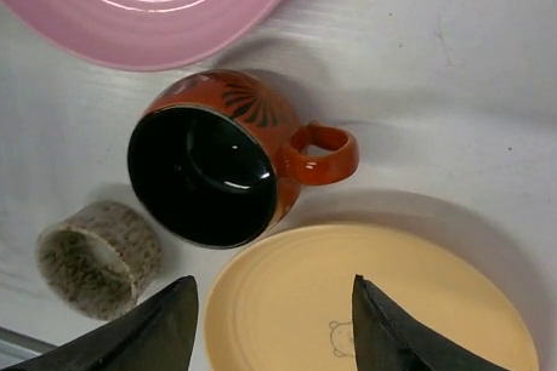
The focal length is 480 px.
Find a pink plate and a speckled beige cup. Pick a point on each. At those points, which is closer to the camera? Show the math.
Pink plate: at (128, 5), depth ≈ 23.5 cm
Speckled beige cup: at (98, 257), depth ≈ 33.2 cm
Compare the depths: 23.5 < 33.2
Answer: pink plate
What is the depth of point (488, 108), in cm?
22.0
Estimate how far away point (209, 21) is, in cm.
22.3
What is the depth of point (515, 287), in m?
0.262
